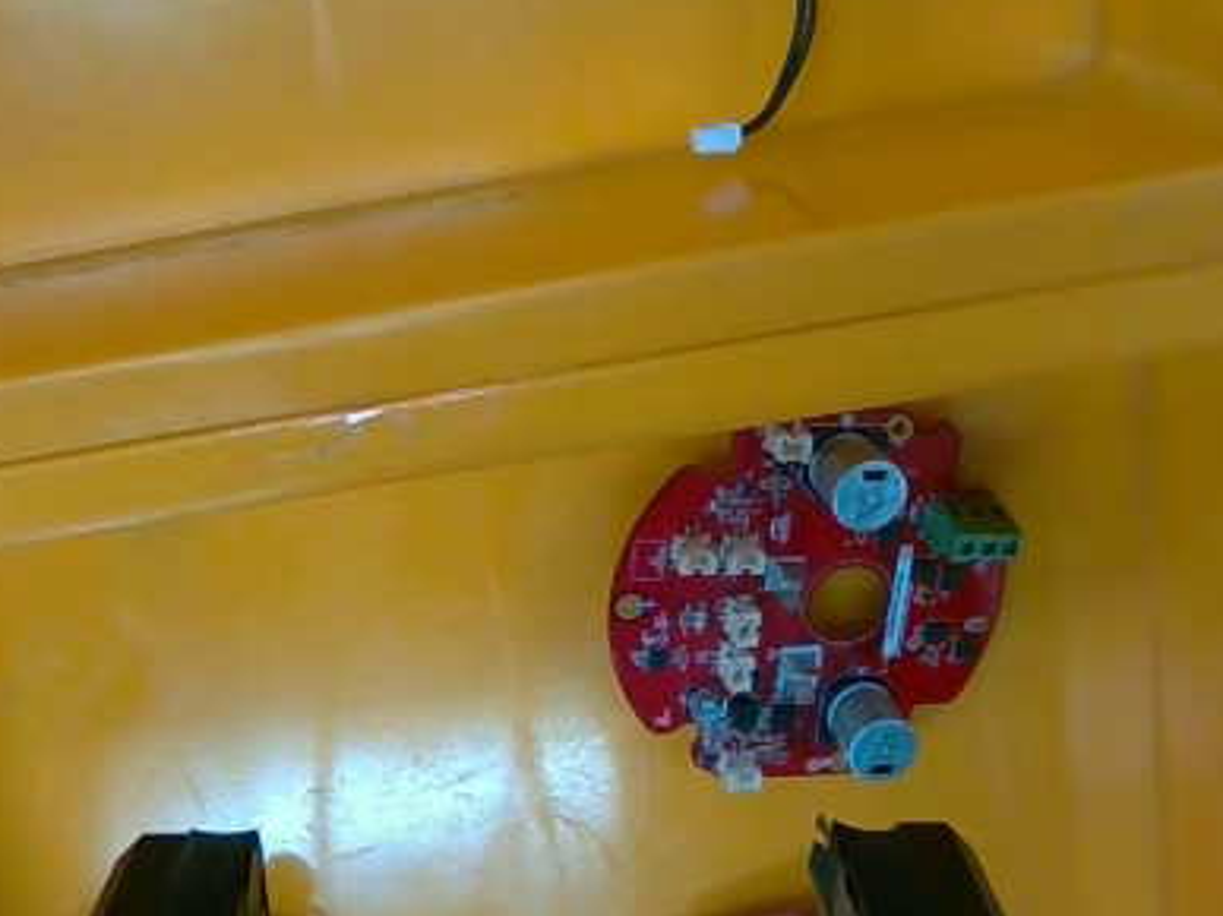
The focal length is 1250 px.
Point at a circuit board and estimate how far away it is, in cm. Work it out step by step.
Pixel: (718, 611)
Endpoints: (611, 631), (1004, 566)
Size in the image = √((1004 − 611)² + (631 − 566)²) = 398 px
True size ≈ 9.0 cm
Distance from the camera = focal length × true size / size in the image = 1250 × 9.0 / 398 = 28.3 cm
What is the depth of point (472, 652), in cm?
28.9
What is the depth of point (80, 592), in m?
0.287
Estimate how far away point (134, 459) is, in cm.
20.7
